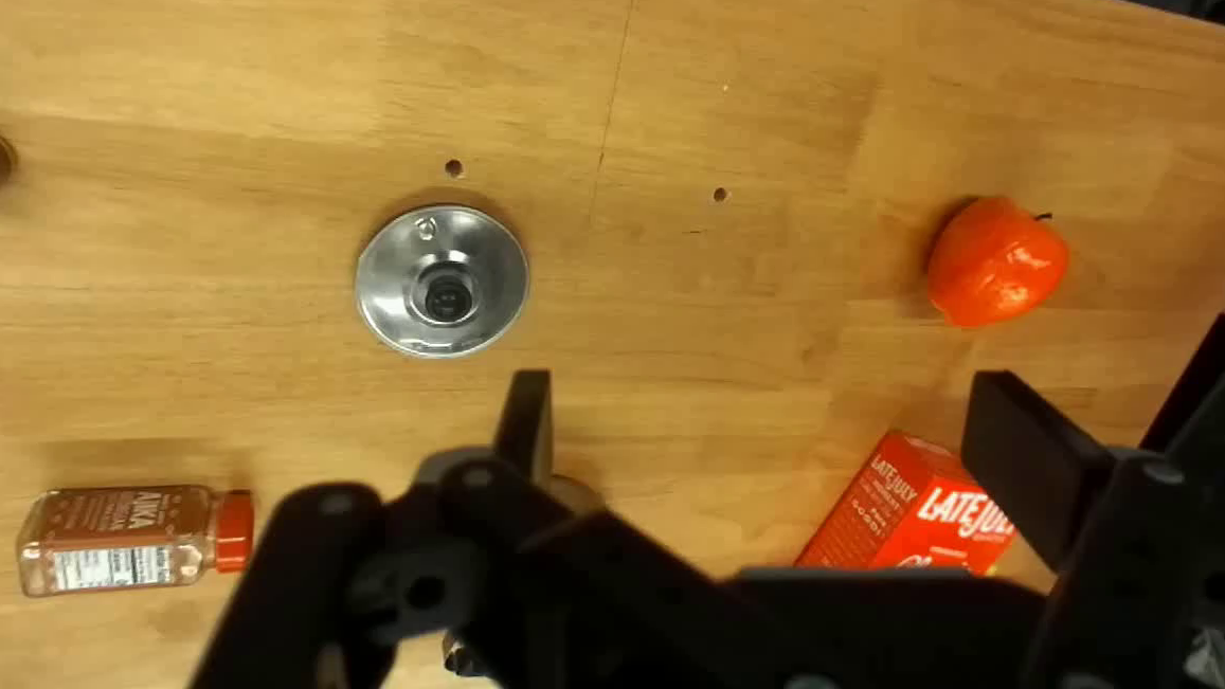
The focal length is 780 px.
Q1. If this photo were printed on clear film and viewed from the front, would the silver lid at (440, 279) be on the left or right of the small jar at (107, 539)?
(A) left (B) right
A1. (B) right

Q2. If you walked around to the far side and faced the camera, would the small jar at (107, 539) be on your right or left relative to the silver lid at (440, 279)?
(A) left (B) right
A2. (B) right

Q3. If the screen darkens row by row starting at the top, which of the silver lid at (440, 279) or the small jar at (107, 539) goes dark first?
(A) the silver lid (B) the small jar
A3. (A) the silver lid

